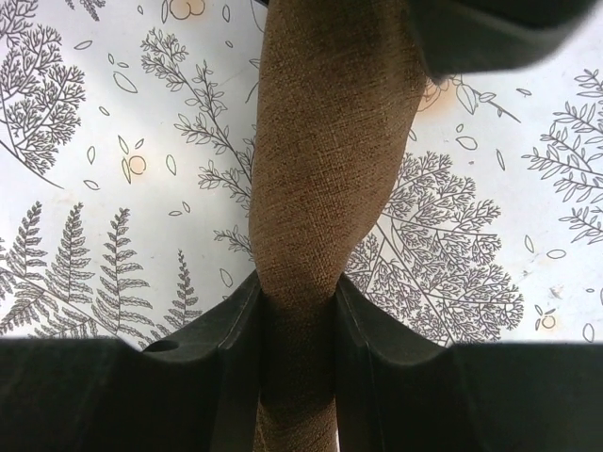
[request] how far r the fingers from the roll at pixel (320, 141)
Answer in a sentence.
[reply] The roll at pixel (320, 141) is located 2.5in from the end effector's fingertips.
